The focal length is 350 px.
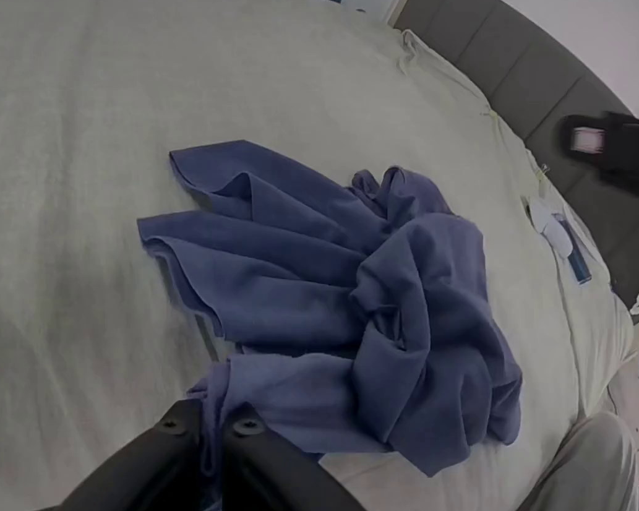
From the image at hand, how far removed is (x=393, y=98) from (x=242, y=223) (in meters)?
0.45

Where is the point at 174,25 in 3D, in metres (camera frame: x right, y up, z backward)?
(-0.182, 0.330, -0.395)

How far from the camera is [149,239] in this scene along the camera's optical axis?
7.85 inches

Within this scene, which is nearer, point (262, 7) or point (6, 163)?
point (6, 163)

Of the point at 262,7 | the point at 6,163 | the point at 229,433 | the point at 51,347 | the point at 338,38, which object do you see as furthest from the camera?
the point at 338,38

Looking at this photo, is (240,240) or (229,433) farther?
(240,240)

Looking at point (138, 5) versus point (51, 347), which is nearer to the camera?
point (51, 347)

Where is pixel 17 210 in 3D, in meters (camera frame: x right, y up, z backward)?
(-0.187, 0.029, -0.162)

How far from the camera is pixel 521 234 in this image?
20.51 inches

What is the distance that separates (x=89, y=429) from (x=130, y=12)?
0.53 m

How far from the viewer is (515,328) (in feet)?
1.25

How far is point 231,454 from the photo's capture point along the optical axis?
75 mm

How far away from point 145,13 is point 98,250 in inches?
16.70

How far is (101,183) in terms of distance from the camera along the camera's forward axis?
0.676 ft

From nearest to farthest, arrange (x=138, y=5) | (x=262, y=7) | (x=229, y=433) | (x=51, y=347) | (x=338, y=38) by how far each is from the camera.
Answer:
(x=229, y=433) < (x=51, y=347) < (x=138, y=5) < (x=262, y=7) < (x=338, y=38)

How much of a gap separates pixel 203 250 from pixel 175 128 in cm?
13.7

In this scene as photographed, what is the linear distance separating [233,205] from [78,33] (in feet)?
1.05

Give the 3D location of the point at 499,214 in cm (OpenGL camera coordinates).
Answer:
(28.5, 6.0, -51.3)

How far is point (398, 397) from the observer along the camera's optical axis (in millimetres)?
171

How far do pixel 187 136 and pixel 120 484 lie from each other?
0.28 metres

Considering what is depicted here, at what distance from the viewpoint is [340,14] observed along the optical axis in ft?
2.71

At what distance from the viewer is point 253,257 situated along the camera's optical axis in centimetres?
22.1

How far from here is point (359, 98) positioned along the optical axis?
48.6 centimetres
